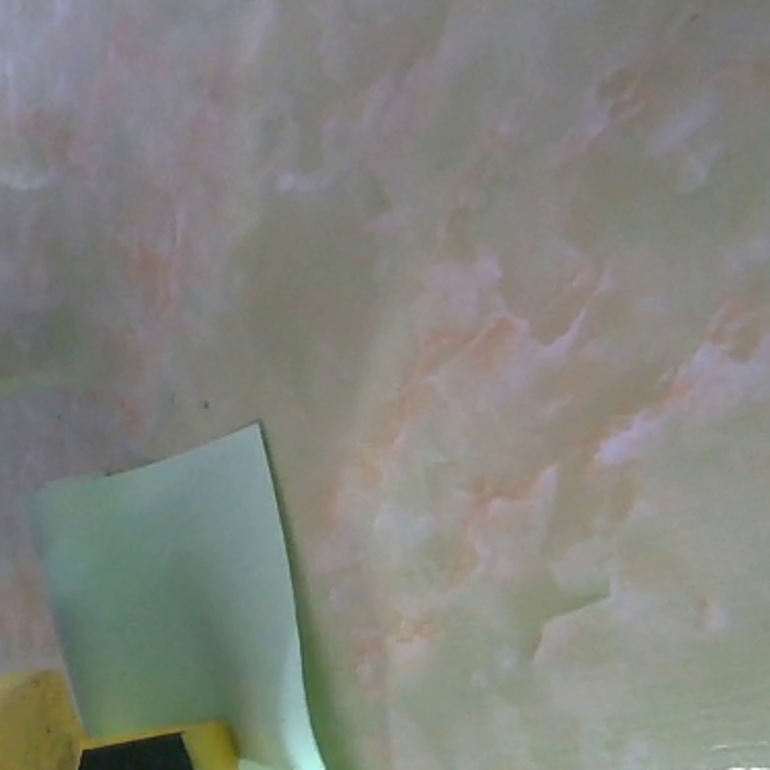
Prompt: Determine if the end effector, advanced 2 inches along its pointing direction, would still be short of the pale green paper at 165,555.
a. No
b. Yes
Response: b. Yes

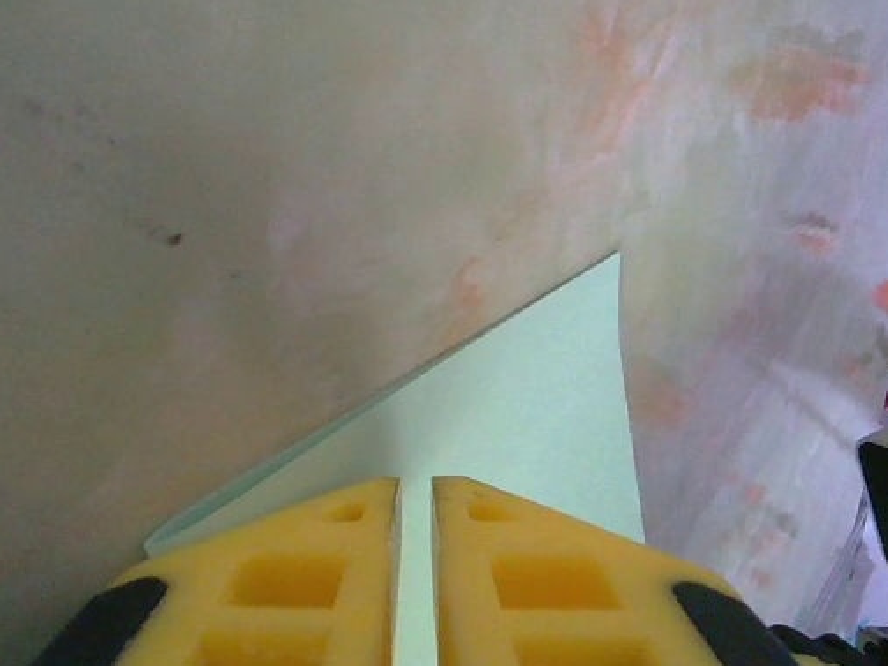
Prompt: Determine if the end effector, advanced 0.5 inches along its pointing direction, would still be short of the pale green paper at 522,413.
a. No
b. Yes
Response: b. Yes

